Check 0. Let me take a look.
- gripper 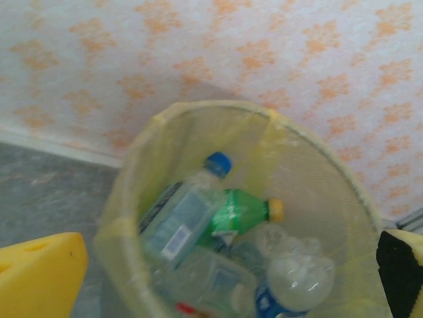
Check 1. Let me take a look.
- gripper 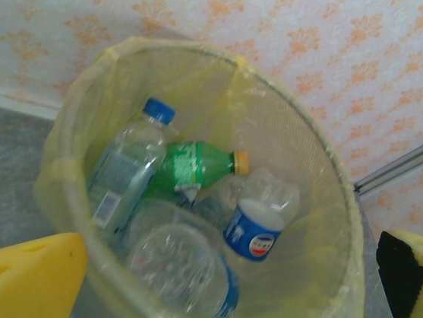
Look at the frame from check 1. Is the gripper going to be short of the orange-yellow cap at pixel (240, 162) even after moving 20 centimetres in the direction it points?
Yes
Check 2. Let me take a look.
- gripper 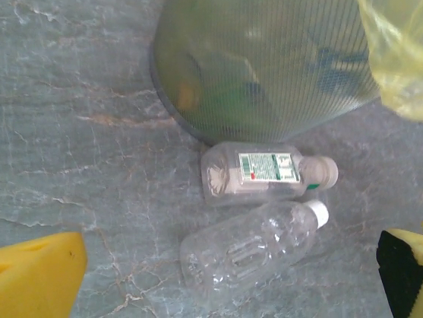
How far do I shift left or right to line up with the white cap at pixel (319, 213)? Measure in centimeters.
9.5 to the right
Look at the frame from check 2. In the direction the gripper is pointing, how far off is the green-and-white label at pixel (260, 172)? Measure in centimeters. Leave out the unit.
17.1
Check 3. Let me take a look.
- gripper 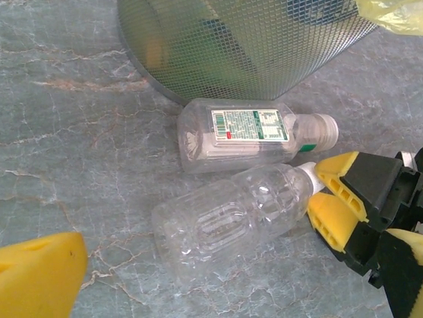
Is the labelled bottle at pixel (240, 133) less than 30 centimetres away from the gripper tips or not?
Yes
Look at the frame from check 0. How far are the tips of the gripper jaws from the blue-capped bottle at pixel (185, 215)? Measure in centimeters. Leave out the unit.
22.5
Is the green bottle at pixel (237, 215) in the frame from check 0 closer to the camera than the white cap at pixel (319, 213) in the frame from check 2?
No
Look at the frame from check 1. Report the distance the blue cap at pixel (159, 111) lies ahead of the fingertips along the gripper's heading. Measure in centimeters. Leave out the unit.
22.3
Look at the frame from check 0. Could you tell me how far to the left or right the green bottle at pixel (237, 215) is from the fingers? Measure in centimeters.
1.0 to the right
